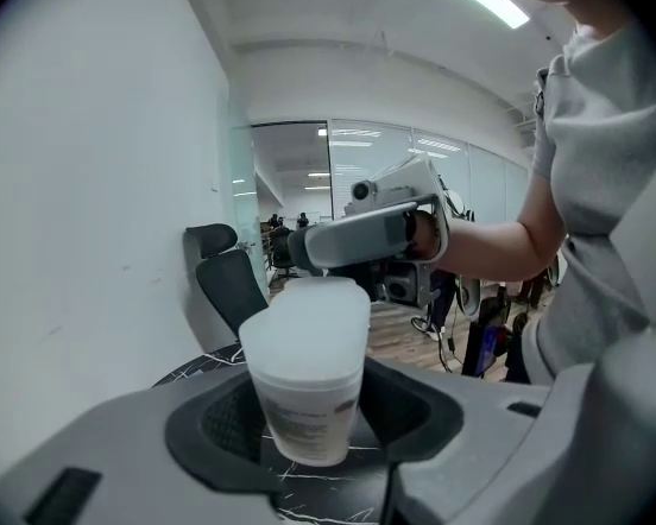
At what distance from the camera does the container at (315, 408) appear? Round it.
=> Around 5 centimetres
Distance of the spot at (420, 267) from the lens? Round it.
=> Around 17 centimetres
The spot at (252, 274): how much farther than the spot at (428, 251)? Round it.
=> Around 94 centimetres
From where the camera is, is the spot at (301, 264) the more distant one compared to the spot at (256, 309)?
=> No
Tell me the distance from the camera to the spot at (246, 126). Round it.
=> Around 164 centimetres
